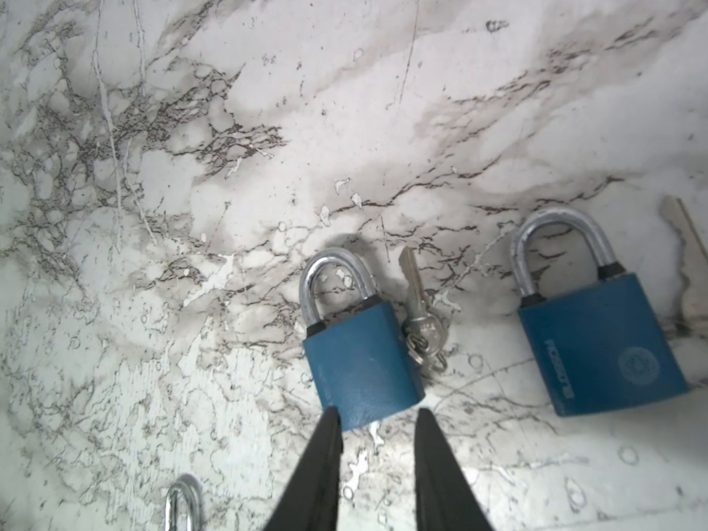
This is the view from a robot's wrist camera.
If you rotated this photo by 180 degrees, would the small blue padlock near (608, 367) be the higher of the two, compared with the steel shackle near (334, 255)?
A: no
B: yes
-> B
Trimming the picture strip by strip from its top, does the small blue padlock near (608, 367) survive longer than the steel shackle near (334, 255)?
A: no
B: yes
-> B
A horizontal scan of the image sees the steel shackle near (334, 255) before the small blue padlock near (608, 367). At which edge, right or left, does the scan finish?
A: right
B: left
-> A
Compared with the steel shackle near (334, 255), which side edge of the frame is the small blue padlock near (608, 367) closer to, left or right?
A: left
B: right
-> B
